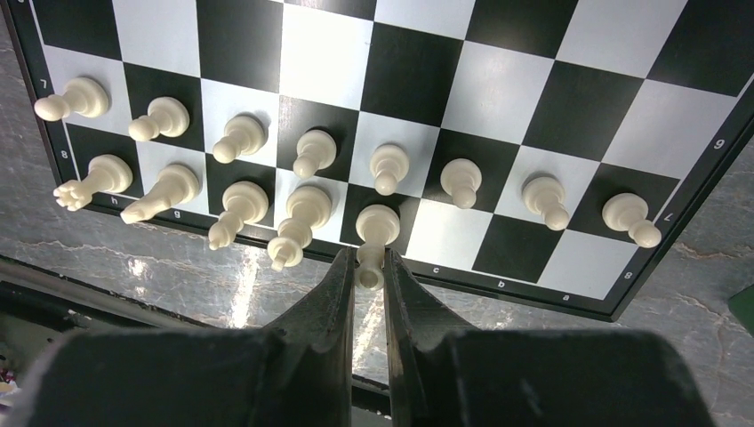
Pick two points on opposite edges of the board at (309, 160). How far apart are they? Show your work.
Actual size ≈ 28.3 cm
Edges: (51, 160), (732, 160)
Size in the image = 732 − 51 = 681 px
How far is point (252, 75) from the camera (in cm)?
14.4
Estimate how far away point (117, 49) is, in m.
0.14
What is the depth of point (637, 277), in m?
0.17
